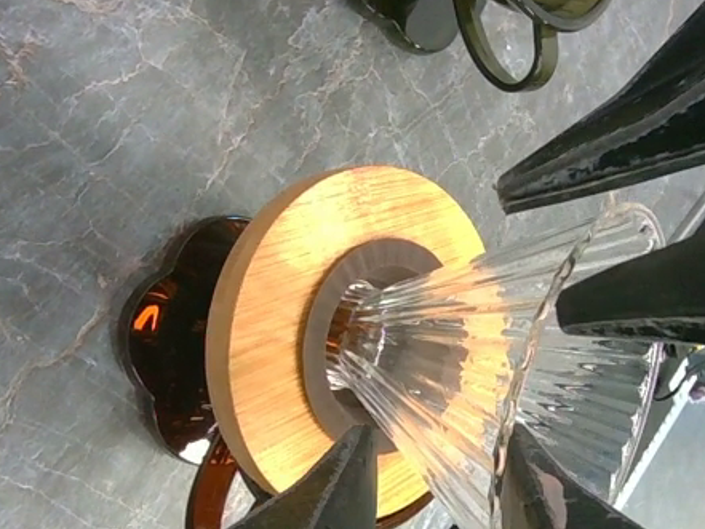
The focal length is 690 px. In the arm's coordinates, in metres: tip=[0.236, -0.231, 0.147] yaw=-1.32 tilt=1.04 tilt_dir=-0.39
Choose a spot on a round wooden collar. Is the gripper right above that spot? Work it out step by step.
Round wooden collar: pixel (365, 203)
Going straight down, the gripper lands at: (313, 406)
Gap right in the picture ≈ 0.016 m
Gap up in the picture ≈ 0.053 m
Picture right, in the arm's axes = (cos(yaw), sin(yaw)) = (cos(-1.32), sin(-1.32)) = (0.248, -0.969)
Picture up, in the arm's axes = (-sin(yaw), cos(yaw)) = (0.969, 0.248)
Move = gap right · picture right + gap up · picture up = 0.016 · (0.248, -0.969) + 0.053 · (0.969, 0.248) = (0.055, -0.002) m
Goal = tip + move = (0.236, -0.231) + (0.055, -0.002) = (0.291, -0.233) m
Distance to move = √(0.055² + (-0.002)²) = 0.055 m
Lined up (within 0.02 m)? 0.055 ≥ 0.02, so no
